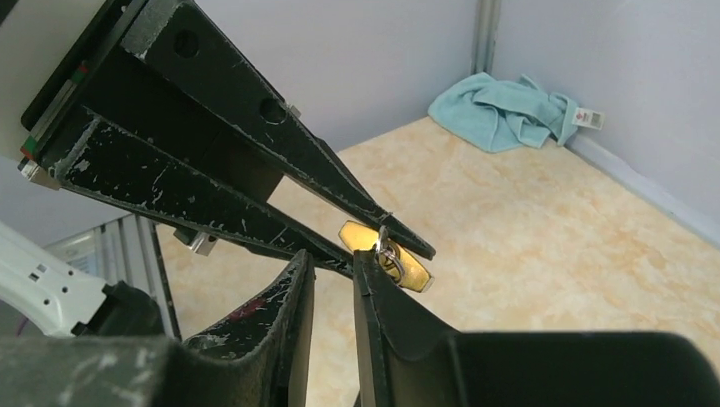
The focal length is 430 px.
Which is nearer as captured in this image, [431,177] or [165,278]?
[165,278]

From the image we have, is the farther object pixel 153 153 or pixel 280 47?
pixel 280 47

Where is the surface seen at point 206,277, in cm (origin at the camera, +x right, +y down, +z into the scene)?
(-23.3, 11.2, 64.9)

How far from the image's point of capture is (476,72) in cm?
93.4

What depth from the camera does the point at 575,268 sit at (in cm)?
60.4

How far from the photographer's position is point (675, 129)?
2.085 feet

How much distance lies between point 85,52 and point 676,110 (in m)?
0.74

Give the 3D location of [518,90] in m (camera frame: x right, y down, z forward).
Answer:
(0.298, -0.213, 0.820)

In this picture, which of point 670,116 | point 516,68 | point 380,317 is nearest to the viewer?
point 380,317

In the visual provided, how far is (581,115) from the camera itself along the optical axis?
29.86 inches

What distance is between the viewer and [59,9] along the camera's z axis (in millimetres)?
112

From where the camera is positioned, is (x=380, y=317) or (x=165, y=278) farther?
(x=165, y=278)

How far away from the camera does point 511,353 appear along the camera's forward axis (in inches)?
1.33

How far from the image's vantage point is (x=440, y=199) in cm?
71.9

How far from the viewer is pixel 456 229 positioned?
67.1cm

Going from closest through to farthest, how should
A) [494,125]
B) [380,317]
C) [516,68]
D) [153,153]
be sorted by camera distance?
[380,317]
[153,153]
[494,125]
[516,68]

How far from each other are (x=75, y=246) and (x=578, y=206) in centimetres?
82.6

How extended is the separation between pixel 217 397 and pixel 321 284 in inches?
22.98

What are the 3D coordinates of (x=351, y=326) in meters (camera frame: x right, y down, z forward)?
(-0.012, 0.162, 0.571)

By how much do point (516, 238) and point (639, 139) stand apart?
0.872ft

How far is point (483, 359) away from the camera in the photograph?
0.04m

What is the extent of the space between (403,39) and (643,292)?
56.3 centimetres

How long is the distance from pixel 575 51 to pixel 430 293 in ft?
1.58
